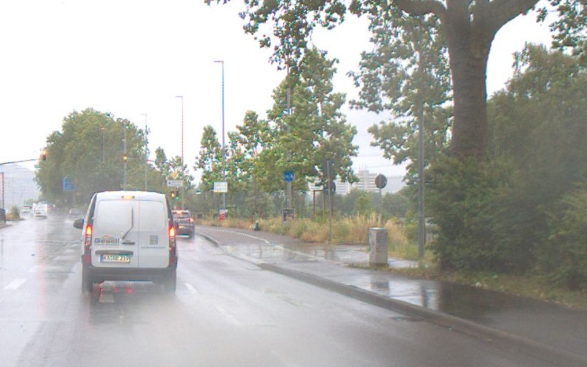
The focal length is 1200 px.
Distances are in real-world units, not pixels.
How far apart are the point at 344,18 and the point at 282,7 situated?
165 centimetres

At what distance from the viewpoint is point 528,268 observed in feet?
74.1

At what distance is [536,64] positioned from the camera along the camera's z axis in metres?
17.1

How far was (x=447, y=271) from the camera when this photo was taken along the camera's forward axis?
2535cm

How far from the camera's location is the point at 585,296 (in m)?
18.6

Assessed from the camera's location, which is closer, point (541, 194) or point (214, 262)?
point (541, 194)

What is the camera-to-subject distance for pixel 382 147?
38.4 m

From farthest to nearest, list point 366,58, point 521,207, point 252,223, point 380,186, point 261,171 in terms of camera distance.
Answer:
point 252,223
point 261,171
point 380,186
point 366,58
point 521,207

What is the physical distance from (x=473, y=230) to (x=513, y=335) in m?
9.52

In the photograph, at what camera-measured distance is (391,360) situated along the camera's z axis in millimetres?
12671

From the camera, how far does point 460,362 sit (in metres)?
12.7

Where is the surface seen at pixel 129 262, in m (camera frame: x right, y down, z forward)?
(-2.84, 1.30, 20.60)

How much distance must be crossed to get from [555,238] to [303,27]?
12674 mm

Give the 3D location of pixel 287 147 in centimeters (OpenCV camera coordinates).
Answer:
(-32, -167, 5839)

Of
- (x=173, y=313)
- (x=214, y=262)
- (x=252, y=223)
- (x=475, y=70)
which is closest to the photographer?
(x=173, y=313)

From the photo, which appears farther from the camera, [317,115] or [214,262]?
[317,115]

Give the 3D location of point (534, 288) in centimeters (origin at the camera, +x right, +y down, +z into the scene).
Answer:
(398, 168, 2058)

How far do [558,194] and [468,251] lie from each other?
3236 millimetres

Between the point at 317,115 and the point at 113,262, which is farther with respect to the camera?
the point at 317,115

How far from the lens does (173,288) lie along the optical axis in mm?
21139

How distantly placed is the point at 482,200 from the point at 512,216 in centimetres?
201

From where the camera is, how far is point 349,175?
58747 millimetres

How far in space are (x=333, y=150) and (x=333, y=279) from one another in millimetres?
33107
